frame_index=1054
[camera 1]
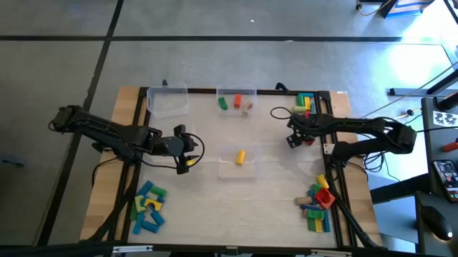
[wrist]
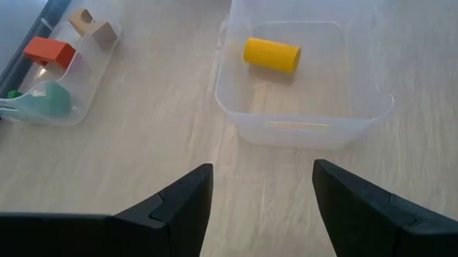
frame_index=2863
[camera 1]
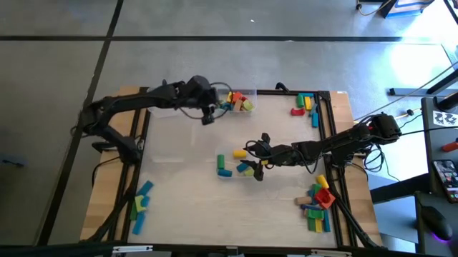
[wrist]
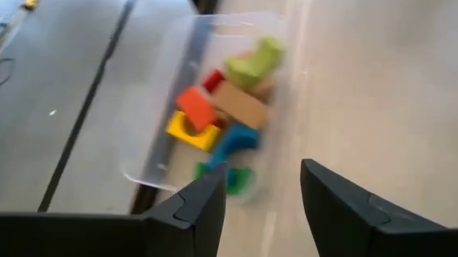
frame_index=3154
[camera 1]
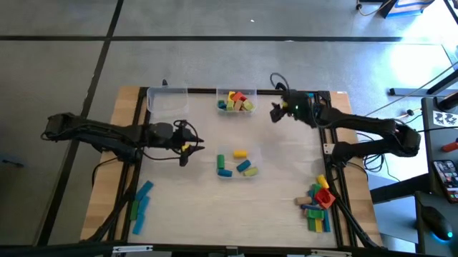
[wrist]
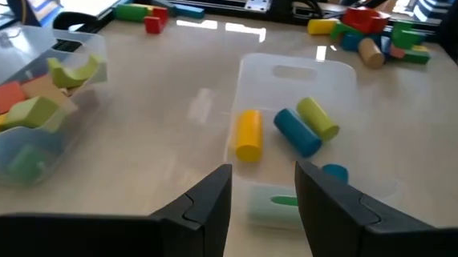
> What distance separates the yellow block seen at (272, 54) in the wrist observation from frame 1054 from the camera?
About 29.0 centimetres from the camera.
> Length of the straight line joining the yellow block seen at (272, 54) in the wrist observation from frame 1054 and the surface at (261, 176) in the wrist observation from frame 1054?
Somewhere around 13.6 centimetres.
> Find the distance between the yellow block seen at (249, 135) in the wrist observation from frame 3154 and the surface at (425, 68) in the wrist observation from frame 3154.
About 41.6 centimetres, straight-line.
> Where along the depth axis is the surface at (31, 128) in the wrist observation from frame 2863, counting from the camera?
Its depth is about 178.7 centimetres.
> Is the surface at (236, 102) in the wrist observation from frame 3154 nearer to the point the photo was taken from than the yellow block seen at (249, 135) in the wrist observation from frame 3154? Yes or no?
No
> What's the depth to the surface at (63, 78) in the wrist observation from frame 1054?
29.1 centimetres, roughly.
